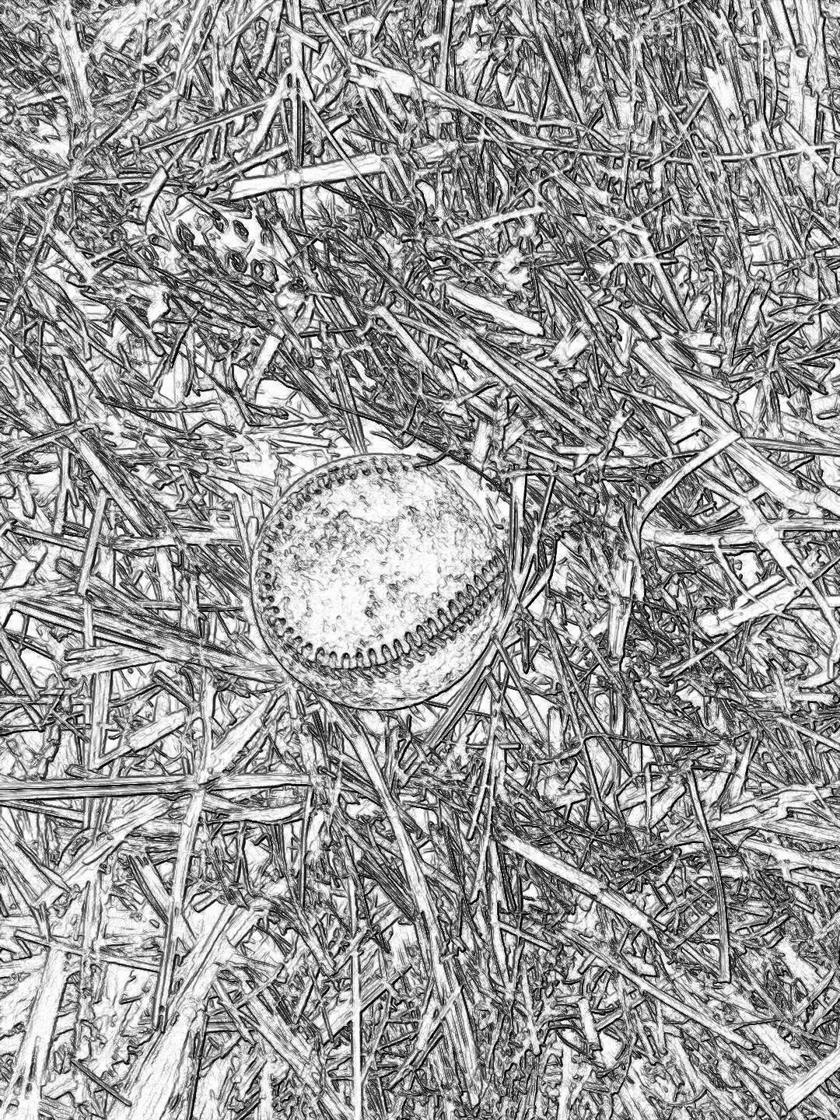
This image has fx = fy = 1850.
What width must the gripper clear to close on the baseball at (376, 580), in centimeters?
Side to side, the width of the baseball at (376, 580) is about 7.3 cm.

